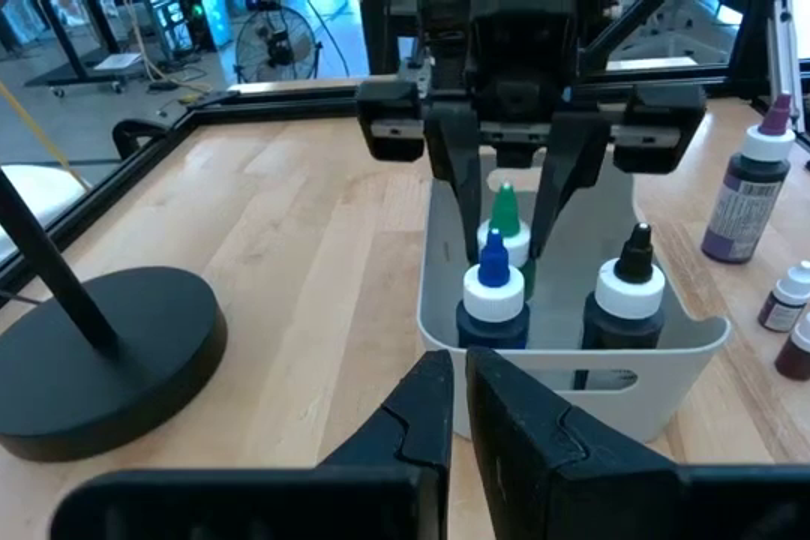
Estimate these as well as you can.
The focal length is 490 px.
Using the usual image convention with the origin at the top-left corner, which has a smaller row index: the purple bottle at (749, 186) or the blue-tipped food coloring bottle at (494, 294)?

The purple bottle

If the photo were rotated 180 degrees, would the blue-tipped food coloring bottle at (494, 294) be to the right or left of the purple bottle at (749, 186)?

Right

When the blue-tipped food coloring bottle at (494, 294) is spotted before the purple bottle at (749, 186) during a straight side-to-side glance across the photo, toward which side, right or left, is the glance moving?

Right

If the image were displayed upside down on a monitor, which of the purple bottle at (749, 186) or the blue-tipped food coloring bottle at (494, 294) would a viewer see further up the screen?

The blue-tipped food coloring bottle

